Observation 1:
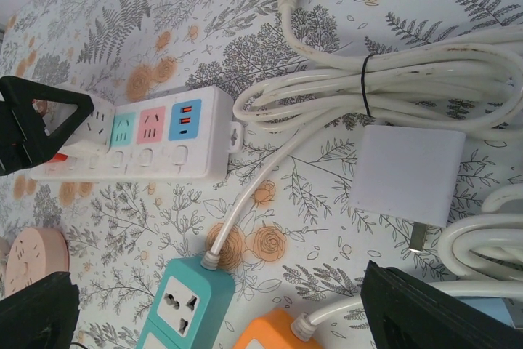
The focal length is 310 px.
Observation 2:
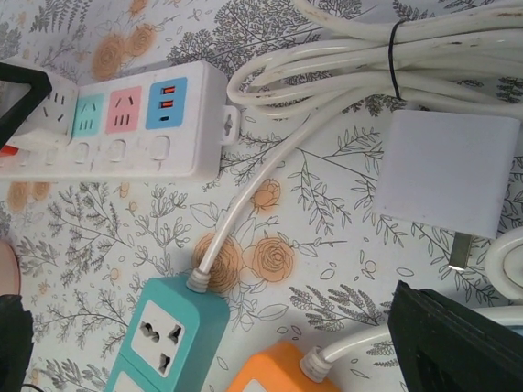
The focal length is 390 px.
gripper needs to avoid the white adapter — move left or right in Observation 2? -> Left.
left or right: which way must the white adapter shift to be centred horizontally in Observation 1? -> Left.
